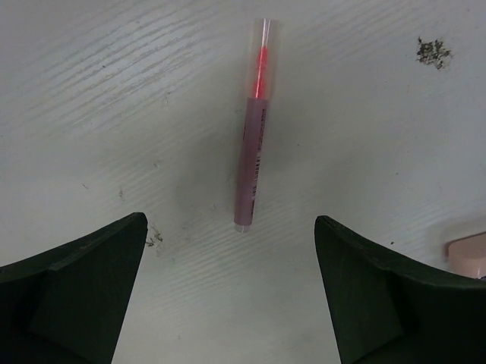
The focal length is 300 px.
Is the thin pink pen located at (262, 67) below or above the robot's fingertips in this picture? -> Above
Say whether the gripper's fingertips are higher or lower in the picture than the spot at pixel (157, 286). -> Higher
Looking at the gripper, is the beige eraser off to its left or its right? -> Right
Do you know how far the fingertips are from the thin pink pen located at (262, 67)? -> 8.4 cm
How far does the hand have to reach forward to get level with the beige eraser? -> 1.1 cm
